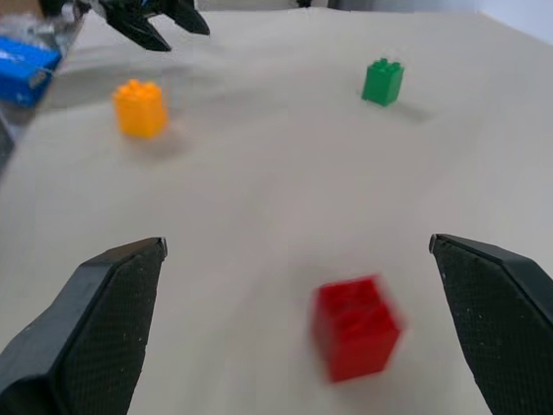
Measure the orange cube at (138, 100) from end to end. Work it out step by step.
Physical size: about 5.2 cm
Edge pixels: (133, 78), (147, 138)
Size in the image = sqrt((147 - 133)^2 + (138 - 78)^2) = 62 px
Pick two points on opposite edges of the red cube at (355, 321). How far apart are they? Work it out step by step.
Physical size: about 4.4 cm
Edge pixels: (346, 282), (368, 374)
Size in the image = sqrt((368 - 346)^2 + (374 - 282)^2) = 95 px
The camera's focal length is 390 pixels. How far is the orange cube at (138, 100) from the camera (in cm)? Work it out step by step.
Depth = focal length * physical size / size in the image = 390 * 5.2 / 62 = 32.7 cm
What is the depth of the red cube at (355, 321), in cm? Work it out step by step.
Depth = focal length * physical size / size in the image = 390 * 4.4 / 95 = 18.1 cm
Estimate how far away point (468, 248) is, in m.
0.09
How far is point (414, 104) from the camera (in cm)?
43.2
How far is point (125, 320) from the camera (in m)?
0.07
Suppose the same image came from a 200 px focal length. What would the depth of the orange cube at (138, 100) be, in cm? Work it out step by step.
Depth = focal length * physical size / size in the image = 200 * 5.2 / 62 = 16.8 cm
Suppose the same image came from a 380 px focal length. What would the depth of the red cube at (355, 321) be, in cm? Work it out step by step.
Depth = focal length * physical size / size in the image = 380 * 4.4 / 95 = 17.6 cm
